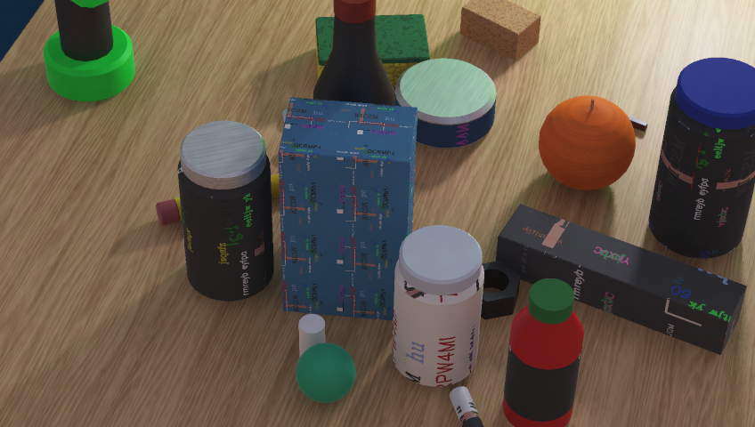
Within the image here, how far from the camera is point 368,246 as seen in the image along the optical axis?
4.007 ft

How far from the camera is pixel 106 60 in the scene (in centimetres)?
143.7

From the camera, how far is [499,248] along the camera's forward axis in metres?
1.29

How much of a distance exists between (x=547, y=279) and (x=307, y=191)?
0.18 meters

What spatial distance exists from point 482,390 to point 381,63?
0.815ft

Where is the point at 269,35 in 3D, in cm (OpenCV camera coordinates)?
(-9.7, -16.0, 152.1)

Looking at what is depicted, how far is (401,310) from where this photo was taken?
3.887 feet

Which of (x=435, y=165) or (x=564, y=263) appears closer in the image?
(x=564, y=263)

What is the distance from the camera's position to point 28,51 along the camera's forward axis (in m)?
1.50

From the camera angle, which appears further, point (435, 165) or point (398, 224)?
point (435, 165)

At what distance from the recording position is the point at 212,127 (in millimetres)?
1229

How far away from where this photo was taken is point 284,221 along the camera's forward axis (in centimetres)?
121.2

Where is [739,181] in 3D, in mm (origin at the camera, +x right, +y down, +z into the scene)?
(270, -24, 1267)

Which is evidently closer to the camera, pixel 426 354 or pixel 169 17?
pixel 426 354

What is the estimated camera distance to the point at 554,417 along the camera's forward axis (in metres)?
1.19

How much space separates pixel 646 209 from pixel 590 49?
208mm

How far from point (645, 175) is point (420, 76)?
0.20m
